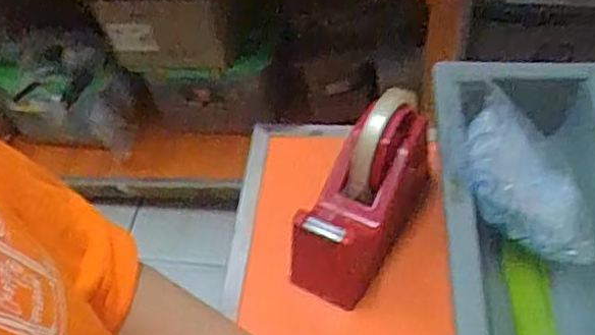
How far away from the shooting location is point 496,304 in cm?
55.0

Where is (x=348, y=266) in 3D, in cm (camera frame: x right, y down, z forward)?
(3.9, 7.6, 52.1)

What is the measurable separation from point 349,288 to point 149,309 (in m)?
0.226

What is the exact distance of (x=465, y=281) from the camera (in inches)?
21.82

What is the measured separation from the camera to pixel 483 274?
0.547m

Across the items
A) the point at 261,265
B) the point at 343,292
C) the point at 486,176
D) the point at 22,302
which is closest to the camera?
the point at 22,302

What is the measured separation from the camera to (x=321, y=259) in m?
0.523

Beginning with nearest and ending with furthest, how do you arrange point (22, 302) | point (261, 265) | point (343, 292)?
point (22, 302)
point (343, 292)
point (261, 265)

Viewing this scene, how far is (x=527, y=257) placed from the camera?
52.0 centimetres

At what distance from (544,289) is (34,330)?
1.368 feet

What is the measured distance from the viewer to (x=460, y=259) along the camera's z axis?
1.805 feet

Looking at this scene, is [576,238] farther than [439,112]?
No

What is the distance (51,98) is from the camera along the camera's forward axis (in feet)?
2.130

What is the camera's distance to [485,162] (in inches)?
18.94

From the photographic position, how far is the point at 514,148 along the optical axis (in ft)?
1.579

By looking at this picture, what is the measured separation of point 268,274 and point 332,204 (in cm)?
26.1

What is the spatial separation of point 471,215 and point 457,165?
45 millimetres

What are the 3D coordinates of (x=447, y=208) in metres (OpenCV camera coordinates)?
(0.115, 0.031, 0.524)

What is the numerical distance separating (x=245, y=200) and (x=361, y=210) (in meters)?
0.109

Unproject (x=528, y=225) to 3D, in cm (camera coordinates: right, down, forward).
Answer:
(16.8, 4.2, 50.3)

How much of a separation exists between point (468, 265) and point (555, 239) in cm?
7.5

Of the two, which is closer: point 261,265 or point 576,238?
point 576,238

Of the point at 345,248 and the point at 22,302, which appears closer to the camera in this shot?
the point at 22,302
